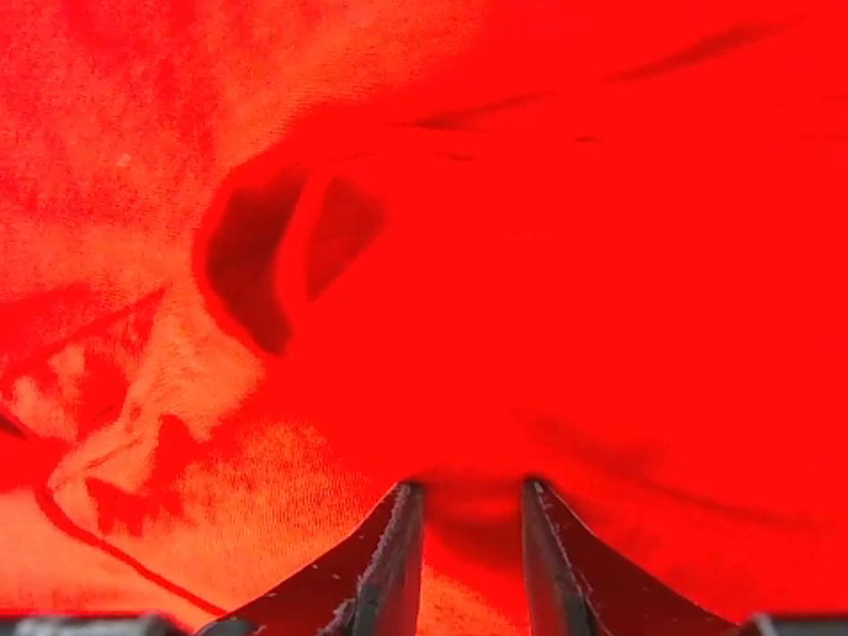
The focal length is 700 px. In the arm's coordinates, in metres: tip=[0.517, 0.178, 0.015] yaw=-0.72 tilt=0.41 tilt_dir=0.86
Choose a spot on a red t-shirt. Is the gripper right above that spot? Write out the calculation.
Red t-shirt: pixel (271, 243)
Going straight down, the gripper lands at: (470, 492)
Error right in the image ≈ -0.036 m
Error up in the image ≈ 0.052 m
Image right, in the arm's axes = (cos(yaw), sin(yaw)) = (cos(-0.72), sin(-0.72)) = (0.752, -0.659)
Image up, in the arm's axes = (-sin(yaw), cos(yaw)) = (0.659, 0.752)
Move = error right · image right + error up · image up = -0.036 · (0.752, -0.659) + 0.052 · (0.659, 0.752) = (0.007, 0.063) m
Target = tip + move = (0.517, 0.178) + (0.007, 0.063) = (0.524, 0.241) m
Distance to move = √(0.007² + 0.063²) = 0.063 m
Lined up (within 0.02 m)? 0.063 ≥ 0.02, so no
